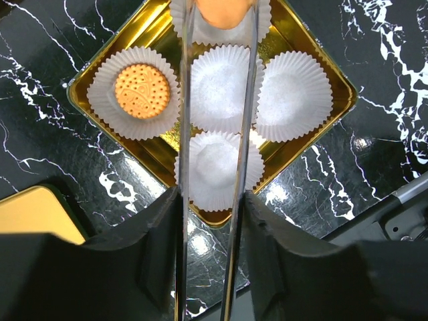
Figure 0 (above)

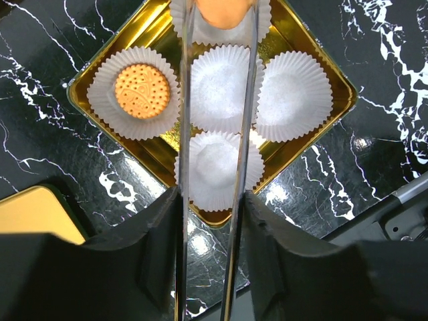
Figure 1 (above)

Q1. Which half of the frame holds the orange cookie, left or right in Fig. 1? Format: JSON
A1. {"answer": "left"}

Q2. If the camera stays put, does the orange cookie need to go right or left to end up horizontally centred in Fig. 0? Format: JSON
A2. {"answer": "right"}

